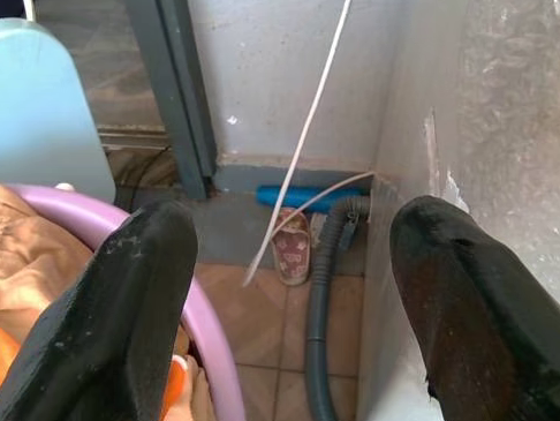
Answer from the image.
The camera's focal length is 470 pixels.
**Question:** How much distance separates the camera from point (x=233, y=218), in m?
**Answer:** About 0.995 meters from the camera.

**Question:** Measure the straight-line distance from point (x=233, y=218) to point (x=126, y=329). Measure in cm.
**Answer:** My estimate is 93.6 centimeters.

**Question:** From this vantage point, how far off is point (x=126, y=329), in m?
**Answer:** I'd say 0.063 meters.

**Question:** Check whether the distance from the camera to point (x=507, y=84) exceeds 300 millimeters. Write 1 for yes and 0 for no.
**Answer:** 0

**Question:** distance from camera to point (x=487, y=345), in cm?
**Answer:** 6.6 centimeters, roughly.

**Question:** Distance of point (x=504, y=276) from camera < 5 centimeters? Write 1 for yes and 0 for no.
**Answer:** 0

